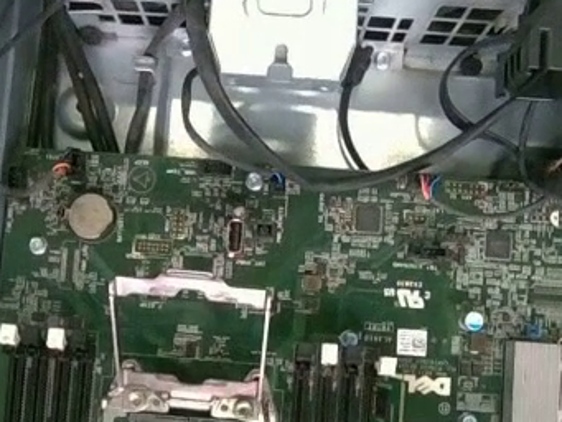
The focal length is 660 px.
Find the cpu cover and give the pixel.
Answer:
(220, 294)

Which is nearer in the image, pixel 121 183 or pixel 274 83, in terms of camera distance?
pixel 274 83

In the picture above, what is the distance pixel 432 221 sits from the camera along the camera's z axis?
295 mm

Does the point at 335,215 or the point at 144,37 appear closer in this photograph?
the point at 335,215

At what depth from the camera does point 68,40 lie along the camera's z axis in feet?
1.008

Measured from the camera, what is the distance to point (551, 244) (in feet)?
0.965

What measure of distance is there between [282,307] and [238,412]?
0.163ft

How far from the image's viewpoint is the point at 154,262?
288 mm

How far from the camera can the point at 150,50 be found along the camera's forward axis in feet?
1.028

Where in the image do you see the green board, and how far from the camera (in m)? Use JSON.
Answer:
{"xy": [501, 284], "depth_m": 0.291}

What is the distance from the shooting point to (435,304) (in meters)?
0.288

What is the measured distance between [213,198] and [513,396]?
0.505ft

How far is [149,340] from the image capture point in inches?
11.09

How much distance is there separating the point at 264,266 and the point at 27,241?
10.7 cm

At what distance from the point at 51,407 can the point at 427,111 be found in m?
0.218

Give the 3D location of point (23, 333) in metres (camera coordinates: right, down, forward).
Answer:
(-0.108, 0.051, 0.267)

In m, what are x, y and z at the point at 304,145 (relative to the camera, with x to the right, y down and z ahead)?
(0.011, -0.030, 0.312)

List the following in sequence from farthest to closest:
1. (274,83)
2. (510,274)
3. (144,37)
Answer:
(144,37), (510,274), (274,83)

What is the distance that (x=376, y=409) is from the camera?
26.9 cm
